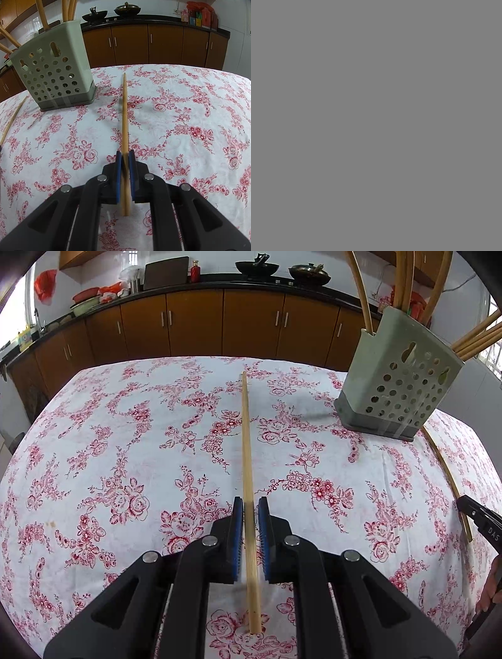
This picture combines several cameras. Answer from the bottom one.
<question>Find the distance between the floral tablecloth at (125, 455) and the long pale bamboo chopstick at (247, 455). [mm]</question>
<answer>It's about 110mm.</answer>
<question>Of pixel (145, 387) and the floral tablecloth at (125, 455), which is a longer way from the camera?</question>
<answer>Pixel (145, 387) is further away.</answer>
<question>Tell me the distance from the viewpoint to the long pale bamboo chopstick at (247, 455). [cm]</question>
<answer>15.8cm from the camera.</answer>
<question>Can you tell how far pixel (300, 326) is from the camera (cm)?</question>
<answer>Close to 103.5cm.</answer>
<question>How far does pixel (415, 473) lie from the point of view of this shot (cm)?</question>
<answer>That's 16.4cm.</answer>
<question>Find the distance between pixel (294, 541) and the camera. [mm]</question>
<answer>Its depth is about 75mm.</answer>
